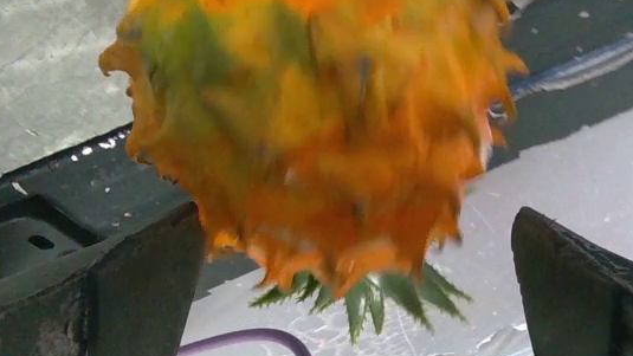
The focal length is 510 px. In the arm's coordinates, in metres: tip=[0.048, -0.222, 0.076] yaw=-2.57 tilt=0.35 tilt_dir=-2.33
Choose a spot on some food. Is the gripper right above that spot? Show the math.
Food: pixel (317, 63)
Where the gripper would land: (298, 64)
Offset right in the image ≈ -0.010 m (measured parallel to the ground, though from here the point appears right of the landing spot)
Offset up in the image ≈ 0.064 m
Image right, in the arm's axes = (cos(yaw), sin(yaw)) = (cos(-2.57), sin(-2.57)) = (-0.841, -0.541)
Image up, in the arm's axes = (-sin(yaw), cos(yaw)) = (0.541, -0.841)
Move = offset right × image right + offset up × image up = -0.010 × (-0.841, -0.541) + 0.064 × (0.541, -0.841) = (0.043, -0.048) m
Target = tip + move = (0.048, -0.222) + (0.043, -0.048) = (0.091, -0.270) m
Distance to move = √(0.043² + (-0.048)²) = 0.064 m
Lined up (within 0.02 m)? 0.064 ≥ 0.02, so no
